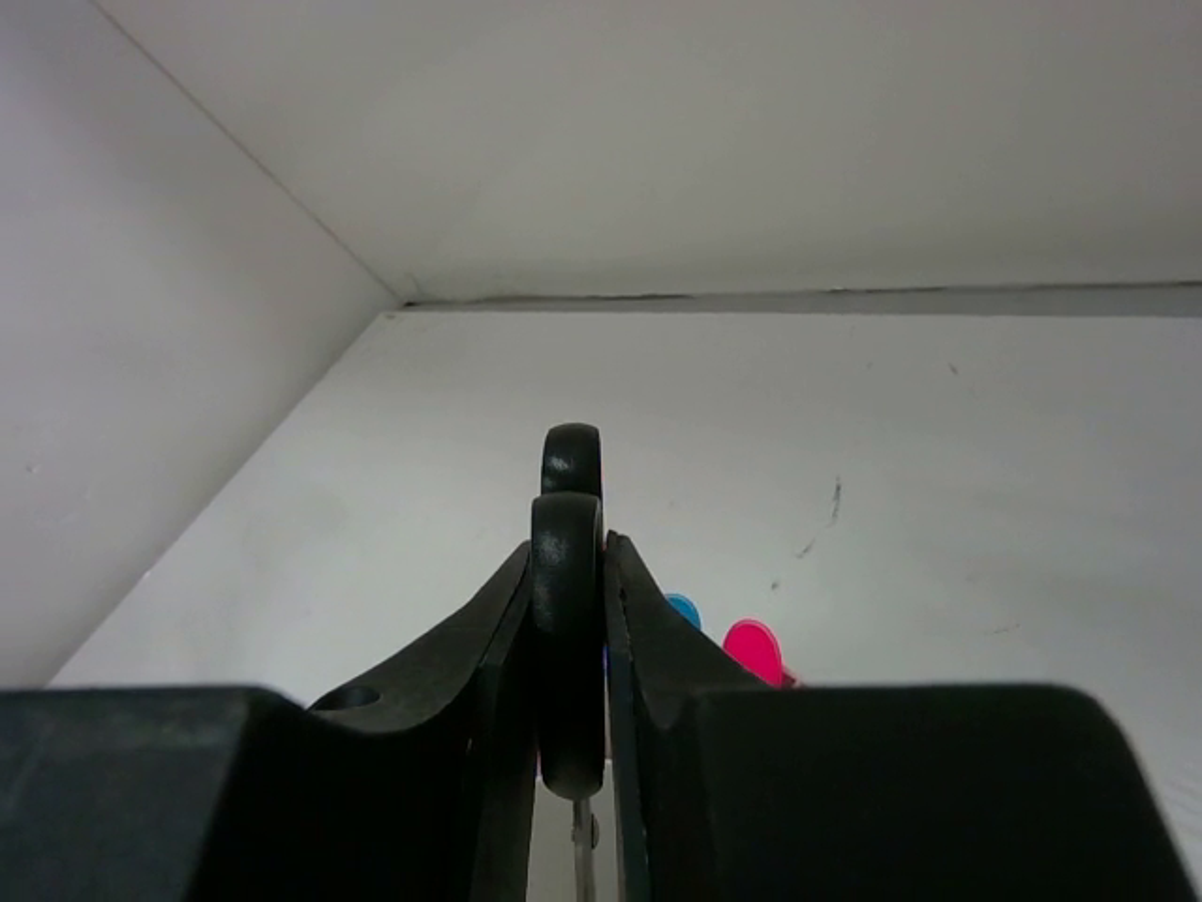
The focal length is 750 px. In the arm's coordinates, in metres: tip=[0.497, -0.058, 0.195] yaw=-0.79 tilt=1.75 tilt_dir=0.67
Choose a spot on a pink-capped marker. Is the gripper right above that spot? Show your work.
Pink-capped marker: at (754, 649)
Going straight down, the gripper lands at: (873, 866)
Gap right in the picture ≈ 0.006 m (as if seen from straight overhead; perspective puts the point's pixel left of the landing spot)
Gap up in the picture ≈ 0.025 m
Picture right, in the arm's axes = (cos(yaw), sin(yaw)) = (cos(-0.79), sin(-0.79)) = (0.704, -0.710)
Picture up, in the arm's axes = (-sin(yaw), cos(yaw)) = (0.710, 0.704)
Move = gap right × picture right + gap up × picture up = 0.006 × (0.704, -0.710) + 0.025 × (0.710, 0.704) = (0.022, 0.013) m
Target = tip + move = (0.497, -0.058) + (0.022, 0.013) = (0.519, -0.045) m
Length of the move = √(0.022² + 0.013²) = 0.026 m
Lined up (within 0.02 m)? 0.026 ≥ 0.02, so no
